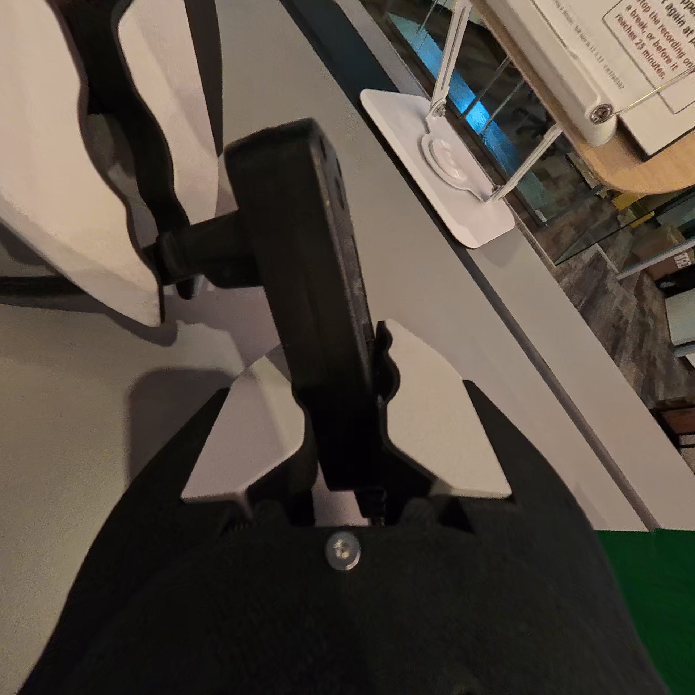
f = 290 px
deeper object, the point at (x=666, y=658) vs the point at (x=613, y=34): the point at (x=613, y=34)
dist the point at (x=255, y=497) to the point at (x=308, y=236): 6.3 centimetres
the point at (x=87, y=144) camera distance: 7.5 centimetres
